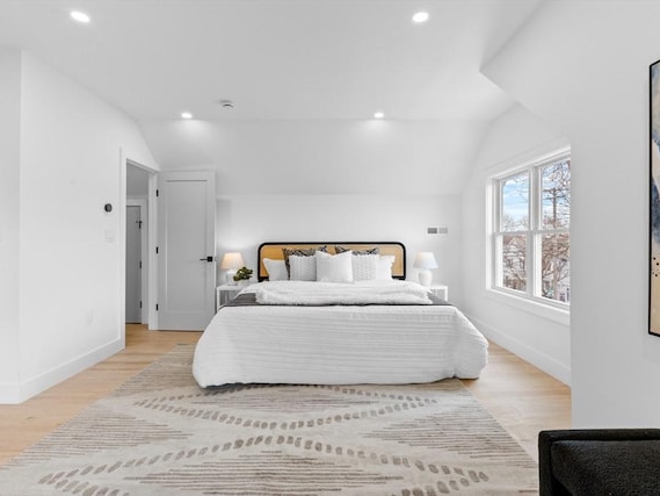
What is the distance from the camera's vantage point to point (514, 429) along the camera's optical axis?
246 cm

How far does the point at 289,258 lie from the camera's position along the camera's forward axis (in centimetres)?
528

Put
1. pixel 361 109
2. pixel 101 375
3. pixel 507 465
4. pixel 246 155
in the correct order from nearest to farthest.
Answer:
pixel 507 465
pixel 101 375
pixel 361 109
pixel 246 155

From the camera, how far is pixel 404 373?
318 cm

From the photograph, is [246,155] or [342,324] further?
[246,155]

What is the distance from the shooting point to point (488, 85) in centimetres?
360

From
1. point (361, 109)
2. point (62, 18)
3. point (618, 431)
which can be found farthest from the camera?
point (361, 109)

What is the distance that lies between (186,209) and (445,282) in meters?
3.74

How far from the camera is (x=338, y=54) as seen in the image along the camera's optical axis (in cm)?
297

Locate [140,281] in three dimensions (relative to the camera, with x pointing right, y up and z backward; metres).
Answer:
(-2.68, -0.48, -5.64)

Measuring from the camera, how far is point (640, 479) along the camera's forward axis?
3.76 ft

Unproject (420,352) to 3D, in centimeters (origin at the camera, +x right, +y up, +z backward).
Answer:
(73, -84, -320)

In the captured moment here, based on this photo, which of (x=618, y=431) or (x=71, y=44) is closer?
(x=618, y=431)

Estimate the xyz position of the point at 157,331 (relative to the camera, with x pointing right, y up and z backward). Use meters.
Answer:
(-2.25, -1.09, -5.17)

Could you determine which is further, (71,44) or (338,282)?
(338,282)

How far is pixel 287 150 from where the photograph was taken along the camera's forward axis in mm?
5109

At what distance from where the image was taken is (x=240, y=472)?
199cm

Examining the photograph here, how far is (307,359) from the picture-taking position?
317cm

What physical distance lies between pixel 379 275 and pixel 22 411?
3.83 metres

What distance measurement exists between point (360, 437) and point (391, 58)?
8.76 feet

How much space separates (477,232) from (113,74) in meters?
4.33

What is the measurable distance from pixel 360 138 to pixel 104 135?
282 centimetres

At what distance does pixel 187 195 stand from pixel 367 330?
131 inches
